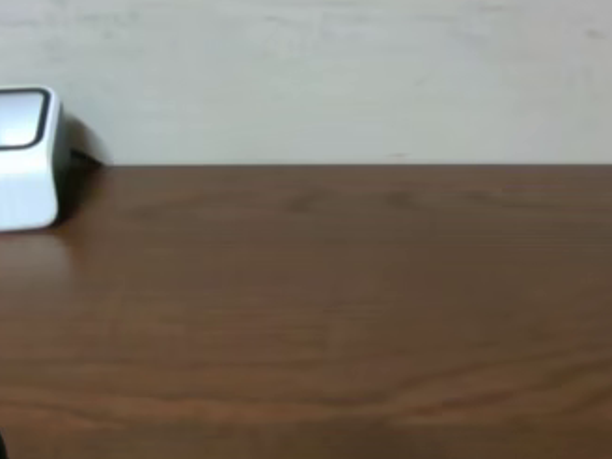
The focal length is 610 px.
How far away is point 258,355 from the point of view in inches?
14.42

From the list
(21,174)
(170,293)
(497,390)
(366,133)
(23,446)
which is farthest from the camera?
(366,133)

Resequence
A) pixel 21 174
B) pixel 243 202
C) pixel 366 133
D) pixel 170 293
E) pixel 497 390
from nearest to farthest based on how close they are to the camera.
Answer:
pixel 497 390 < pixel 170 293 < pixel 21 174 < pixel 243 202 < pixel 366 133

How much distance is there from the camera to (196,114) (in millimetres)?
602

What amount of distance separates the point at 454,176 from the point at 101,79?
1.157 ft

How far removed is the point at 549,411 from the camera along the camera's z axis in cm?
32.2

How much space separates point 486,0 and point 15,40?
432mm

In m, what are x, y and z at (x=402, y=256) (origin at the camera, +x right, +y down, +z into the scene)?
(0.074, 0.021, 0.466)

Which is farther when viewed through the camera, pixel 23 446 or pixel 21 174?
pixel 21 174

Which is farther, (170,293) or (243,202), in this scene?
(243,202)

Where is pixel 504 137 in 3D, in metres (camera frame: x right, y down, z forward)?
(0.202, -0.093, 0.613)

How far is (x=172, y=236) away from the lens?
1.629ft

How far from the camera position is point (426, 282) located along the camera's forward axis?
434 mm

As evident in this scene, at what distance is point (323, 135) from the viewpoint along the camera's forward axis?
24.07 inches

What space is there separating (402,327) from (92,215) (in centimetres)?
29.6

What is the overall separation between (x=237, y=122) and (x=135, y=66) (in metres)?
0.108

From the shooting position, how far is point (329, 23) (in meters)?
0.560

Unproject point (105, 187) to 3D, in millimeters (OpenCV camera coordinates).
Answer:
(-191, -39, 582)

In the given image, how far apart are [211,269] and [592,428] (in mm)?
273

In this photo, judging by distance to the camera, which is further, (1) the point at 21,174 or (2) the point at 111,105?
(2) the point at 111,105

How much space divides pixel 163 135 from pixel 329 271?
0.260 metres

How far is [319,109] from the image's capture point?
0.599m

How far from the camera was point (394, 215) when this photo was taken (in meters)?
0.526
